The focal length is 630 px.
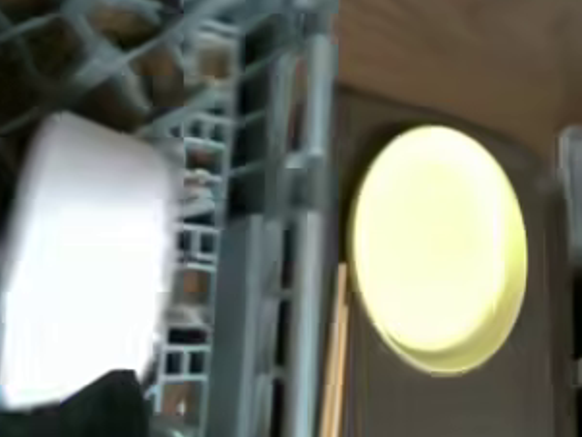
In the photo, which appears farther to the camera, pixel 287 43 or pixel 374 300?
pixel 374 300

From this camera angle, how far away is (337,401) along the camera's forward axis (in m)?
0.43

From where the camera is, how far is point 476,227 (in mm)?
511

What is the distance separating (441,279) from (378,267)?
0.07 meters

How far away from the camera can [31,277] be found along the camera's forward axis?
231 millimetres

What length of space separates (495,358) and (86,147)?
1.301ft

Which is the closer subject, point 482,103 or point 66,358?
point 66,358

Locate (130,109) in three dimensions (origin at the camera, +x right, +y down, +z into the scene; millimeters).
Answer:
(-89, -63, 368)

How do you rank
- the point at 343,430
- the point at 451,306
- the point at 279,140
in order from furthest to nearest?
1. the point at 451,306
2. the point at 343,430
3. the point at 279,140

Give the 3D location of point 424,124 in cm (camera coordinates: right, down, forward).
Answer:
(10.8, -7.6, 49.6)

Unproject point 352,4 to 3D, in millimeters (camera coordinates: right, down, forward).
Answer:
(48, -165, 475)

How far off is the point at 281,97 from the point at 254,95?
3.2 cm

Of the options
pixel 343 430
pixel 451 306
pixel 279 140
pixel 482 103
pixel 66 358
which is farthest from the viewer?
pixel 482 103

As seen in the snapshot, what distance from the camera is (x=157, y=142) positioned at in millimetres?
372

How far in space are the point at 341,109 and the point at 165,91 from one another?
0.438 feet

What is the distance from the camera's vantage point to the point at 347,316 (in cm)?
43.8

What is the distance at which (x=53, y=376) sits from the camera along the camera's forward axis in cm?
25.3

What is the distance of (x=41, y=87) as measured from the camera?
344 mm

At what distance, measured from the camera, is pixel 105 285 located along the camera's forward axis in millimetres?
246

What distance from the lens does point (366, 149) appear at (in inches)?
18.21

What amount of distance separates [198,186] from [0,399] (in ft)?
0.53

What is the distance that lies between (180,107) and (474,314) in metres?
0.28
